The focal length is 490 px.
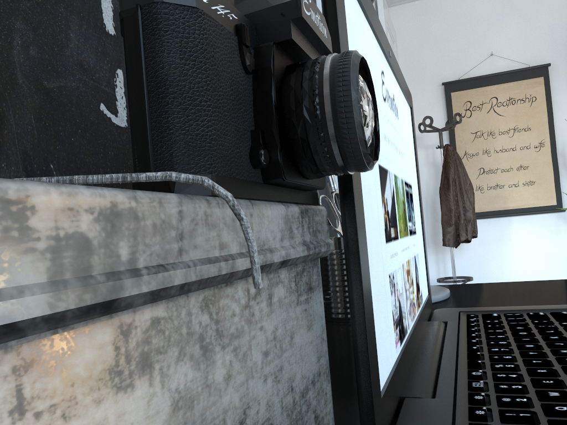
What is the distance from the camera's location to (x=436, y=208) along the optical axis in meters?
4.06

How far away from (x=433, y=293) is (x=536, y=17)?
380 centimetres

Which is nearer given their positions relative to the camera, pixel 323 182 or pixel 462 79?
pixel 323 182

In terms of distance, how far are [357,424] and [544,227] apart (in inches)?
156

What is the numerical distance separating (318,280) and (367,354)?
0.16 feet

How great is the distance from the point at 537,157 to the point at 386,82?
3.83 meters

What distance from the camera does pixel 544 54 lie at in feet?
12.4

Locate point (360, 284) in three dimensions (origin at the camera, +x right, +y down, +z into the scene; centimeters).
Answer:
(4, 3, 25)

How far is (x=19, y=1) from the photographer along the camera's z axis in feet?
1.54

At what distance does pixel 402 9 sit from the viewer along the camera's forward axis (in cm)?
415

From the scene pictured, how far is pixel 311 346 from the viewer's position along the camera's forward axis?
22 cm

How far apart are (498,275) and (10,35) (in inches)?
158

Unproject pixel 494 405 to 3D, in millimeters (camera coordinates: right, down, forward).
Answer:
(135, 118, 315)

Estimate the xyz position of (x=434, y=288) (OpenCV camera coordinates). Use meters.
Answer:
(0.28, 0.12, 0.90)

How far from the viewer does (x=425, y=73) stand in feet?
13.4

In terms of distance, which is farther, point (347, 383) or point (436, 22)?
point (436, 22)

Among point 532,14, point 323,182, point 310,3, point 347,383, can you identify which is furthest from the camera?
point 532,14

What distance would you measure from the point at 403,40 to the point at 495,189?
146cm

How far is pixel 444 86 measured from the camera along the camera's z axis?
3996 millimetres

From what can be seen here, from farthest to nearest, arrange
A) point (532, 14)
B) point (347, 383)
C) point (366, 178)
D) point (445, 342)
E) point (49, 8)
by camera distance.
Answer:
point (532, 14) > point (49, 8) > point (445, 342) > point (347, 383) > point (366, 178)

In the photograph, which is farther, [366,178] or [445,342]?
[445,342]

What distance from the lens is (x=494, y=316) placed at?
1.93 feet

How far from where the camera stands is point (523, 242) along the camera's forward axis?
384cm
